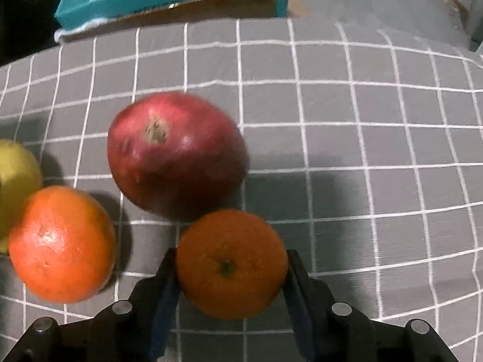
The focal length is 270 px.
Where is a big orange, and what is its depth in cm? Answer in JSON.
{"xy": [61, 243], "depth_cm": 11.1}
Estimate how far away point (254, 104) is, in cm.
17.9
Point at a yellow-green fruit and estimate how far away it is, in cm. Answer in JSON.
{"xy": [12, 155], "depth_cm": 13.1}
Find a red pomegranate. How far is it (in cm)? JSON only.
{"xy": [177, 157], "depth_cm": 11.5}
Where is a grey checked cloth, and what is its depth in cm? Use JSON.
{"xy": [389, 165], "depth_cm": 16.1}
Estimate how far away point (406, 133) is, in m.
0.17
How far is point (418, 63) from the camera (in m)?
0.16
